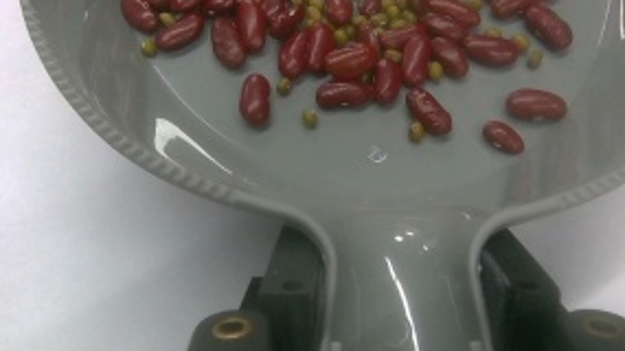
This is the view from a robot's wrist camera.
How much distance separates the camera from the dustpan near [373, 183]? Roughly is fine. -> Approx. 11 cm
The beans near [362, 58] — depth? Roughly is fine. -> Approx. 12 cm
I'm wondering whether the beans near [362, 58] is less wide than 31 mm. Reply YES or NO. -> YES
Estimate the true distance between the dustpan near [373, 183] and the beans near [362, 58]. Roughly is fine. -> Approx. 4 cm
